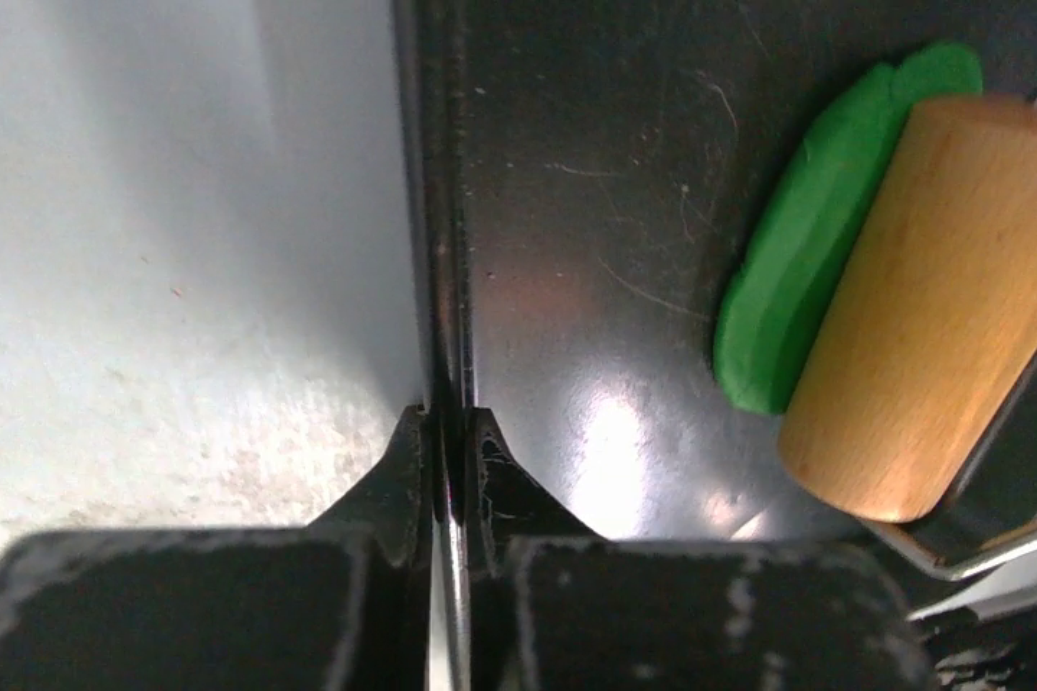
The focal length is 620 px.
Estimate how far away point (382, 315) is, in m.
0.133
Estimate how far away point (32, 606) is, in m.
0.032
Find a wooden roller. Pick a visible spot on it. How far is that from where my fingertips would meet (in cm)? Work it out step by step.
Where the fingertips would meet: pixel (452, 420), depth: about 14.9 cm
Wooden roller: pixel (952, 294), depth: about 12.7 cm
Ahead = object depth - fingertip depth = 12.7 - 14.9 = -2.2 cm
Right of the fingertips: about 10.4 cm
Down from the fingertips: about -2.9 cm
Distance = sqrt(ahead^2 + right^2 + down^2) = sqrt((-2.2)^2 + 10.4^2 + (-2.9)^2) = 11.0 cm
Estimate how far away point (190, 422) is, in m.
0.134
